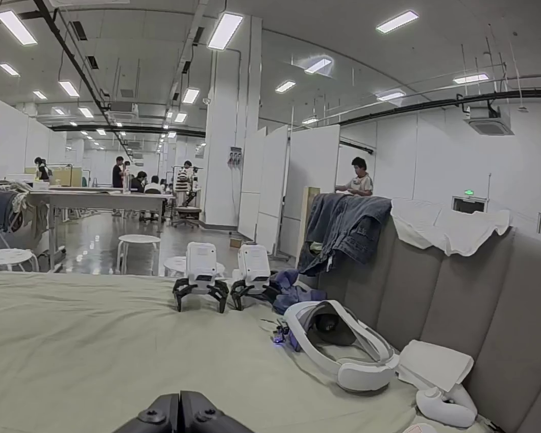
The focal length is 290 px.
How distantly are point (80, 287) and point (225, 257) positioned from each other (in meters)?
3.070

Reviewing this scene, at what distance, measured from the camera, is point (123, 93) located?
688.0cm

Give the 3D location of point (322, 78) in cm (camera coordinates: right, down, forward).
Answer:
(162.2, -379.8, 765.2)

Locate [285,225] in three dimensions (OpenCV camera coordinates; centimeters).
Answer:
(20.8, 12.2, 414.9)

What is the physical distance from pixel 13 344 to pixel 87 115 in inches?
310.10

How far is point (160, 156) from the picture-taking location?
691.0 cm

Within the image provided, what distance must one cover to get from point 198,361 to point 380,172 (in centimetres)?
849.3

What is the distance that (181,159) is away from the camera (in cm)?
693.7

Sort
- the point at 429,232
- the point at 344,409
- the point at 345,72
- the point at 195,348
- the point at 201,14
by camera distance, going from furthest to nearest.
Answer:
the point at 345,72 → the point at 201,14 → the point at 429,232 → the point at 195,348 → the point at 344,409

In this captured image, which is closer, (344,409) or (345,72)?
(344,409)

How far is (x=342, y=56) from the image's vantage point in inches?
292.85

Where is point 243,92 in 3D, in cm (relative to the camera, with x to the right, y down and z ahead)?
(-45.5, -274.3, 615.1)

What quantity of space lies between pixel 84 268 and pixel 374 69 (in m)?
8.715

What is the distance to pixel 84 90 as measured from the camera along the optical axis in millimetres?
6318

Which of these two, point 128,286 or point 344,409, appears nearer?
point 344,409

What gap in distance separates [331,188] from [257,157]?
6.489 feet

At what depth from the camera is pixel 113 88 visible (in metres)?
6.702

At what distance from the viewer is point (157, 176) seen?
675.4 centimetres

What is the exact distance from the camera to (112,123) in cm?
662.3

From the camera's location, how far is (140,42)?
587.3 centimetres

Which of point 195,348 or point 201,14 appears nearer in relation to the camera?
point 195,348

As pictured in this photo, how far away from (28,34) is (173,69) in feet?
13.361

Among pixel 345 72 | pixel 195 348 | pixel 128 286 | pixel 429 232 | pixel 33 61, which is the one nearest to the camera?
pixel 195 348
